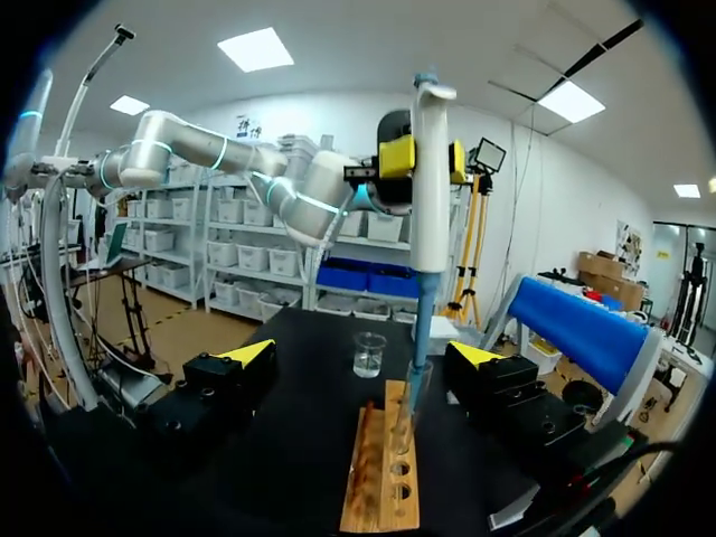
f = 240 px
So how far away from us is the surface at <354, 218> in this picture?
=> 1.82 m.
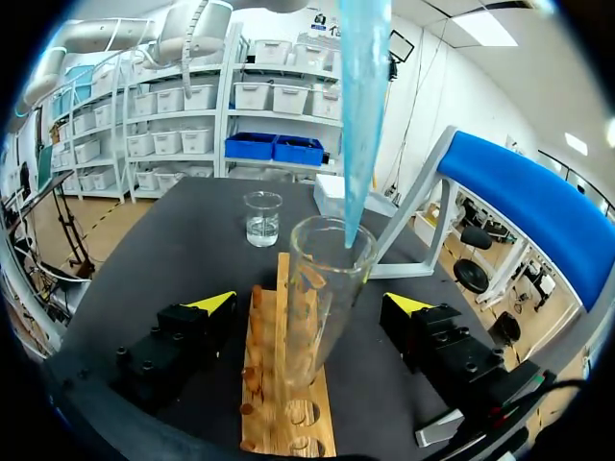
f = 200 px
So how far away from us is the surface at <213, 168> in this picture?
=> 1.83 m.
